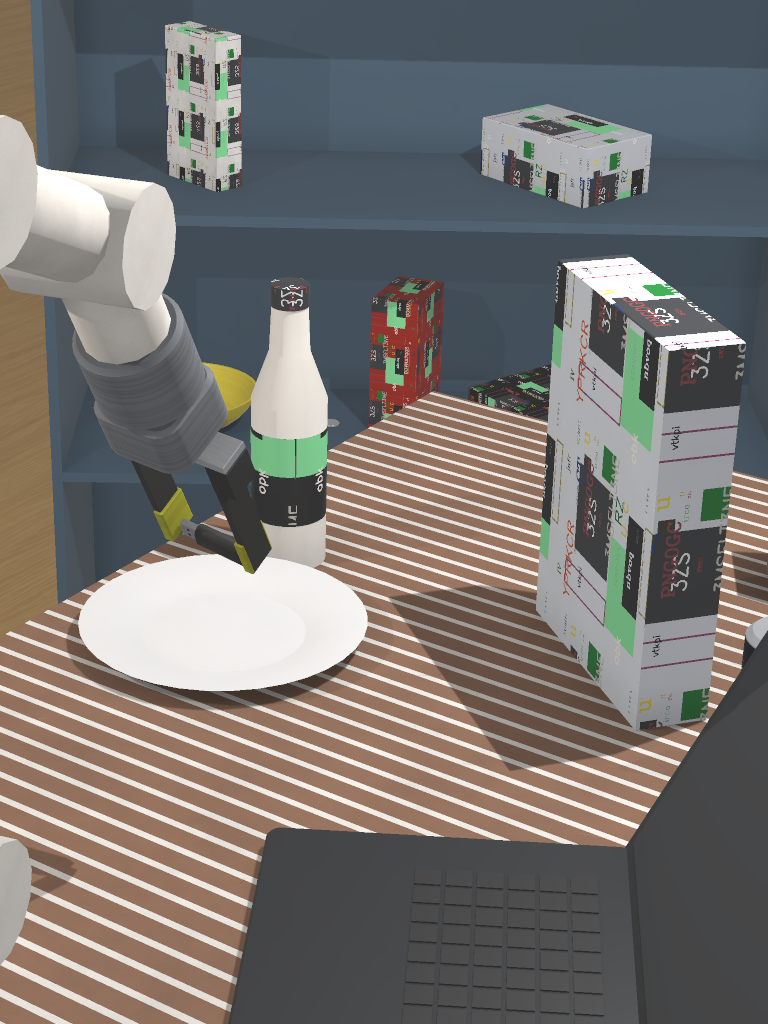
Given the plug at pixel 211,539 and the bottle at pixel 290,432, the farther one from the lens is the bottle.
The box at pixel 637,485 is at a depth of 141 cm.
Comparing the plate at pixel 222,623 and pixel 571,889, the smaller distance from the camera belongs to pixel 571,889.
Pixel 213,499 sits 283 cm from the camera.
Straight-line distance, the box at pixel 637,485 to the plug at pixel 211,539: 31 cm.
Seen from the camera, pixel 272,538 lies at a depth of 166 cm.
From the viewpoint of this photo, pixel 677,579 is 142 cm away.
